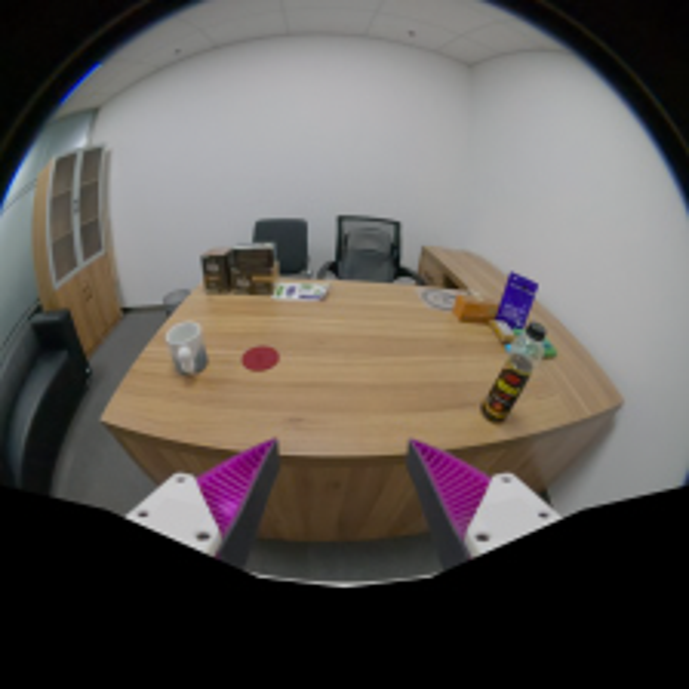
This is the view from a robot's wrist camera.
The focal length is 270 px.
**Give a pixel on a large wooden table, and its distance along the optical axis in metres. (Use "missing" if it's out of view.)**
<355, 386>, 0.571 metres

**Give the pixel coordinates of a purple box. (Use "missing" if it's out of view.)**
<518, 299>

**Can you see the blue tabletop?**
no

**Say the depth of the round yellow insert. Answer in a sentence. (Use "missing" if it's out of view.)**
missing

